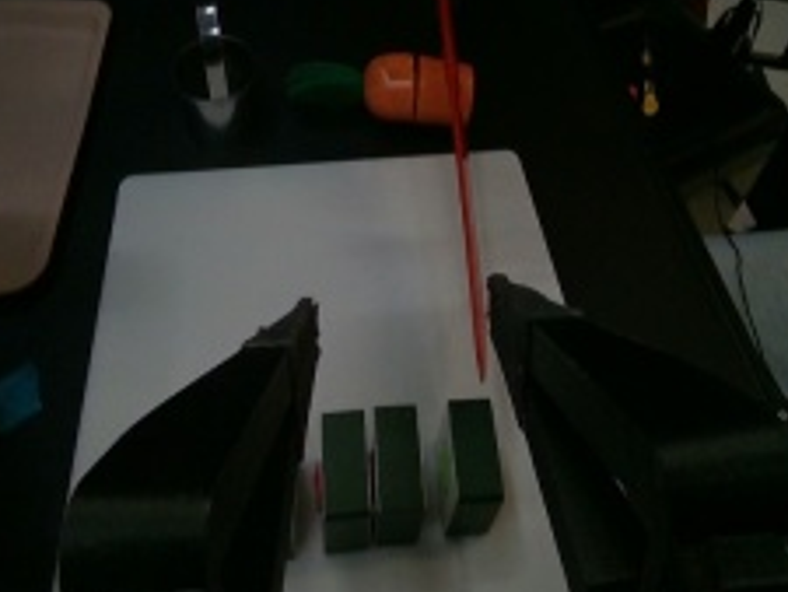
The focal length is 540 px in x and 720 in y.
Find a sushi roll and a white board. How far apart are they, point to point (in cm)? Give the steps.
Sushi roll: pixel (401, 471), depth ≈ 21.5 cm
White board: pixel (260, 250), depth ≈ 30.4 cm
Gap across the image ≈ 10.0 cm
Depth gap = 30.4 - 21.5 = 8.9 cm
Total distance = sqrt(gap across the image^2 + depth gap^2) = sqrt(10.0^2 + 8.9^2) = 13.4 cm
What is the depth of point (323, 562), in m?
0.23
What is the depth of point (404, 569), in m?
0.23
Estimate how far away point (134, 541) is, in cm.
6.9
